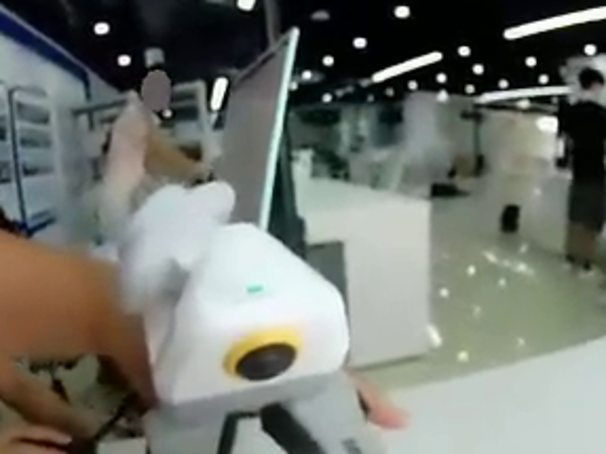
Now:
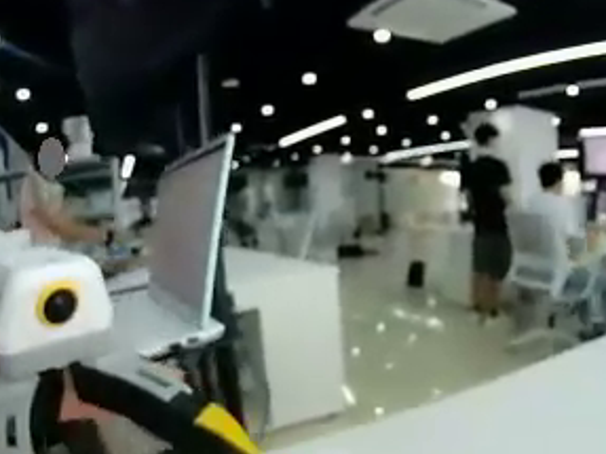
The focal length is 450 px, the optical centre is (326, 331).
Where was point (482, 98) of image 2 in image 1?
[581, 42]
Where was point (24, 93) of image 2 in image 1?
[102, 27]
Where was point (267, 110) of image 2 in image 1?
[359, 43]
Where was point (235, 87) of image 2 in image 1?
[326, 19]
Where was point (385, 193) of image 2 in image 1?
[481, 134]
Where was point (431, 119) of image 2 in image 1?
[530, 60]
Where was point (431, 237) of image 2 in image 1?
[527, 182]
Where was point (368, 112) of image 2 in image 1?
[464, 50]
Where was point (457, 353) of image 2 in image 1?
[547, 304]
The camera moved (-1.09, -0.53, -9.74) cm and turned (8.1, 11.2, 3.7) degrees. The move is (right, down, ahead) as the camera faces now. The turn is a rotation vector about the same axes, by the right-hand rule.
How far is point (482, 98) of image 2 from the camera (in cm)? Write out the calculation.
In image 1: (581, 42)
Lens distortion: too large to triangulate
Estimated depth ~ 468.9 cm
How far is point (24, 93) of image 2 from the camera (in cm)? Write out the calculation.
In image 1: (102, 27)
Lens distortion: too large to triangulate
Estimated depth ~ 329.1 cm
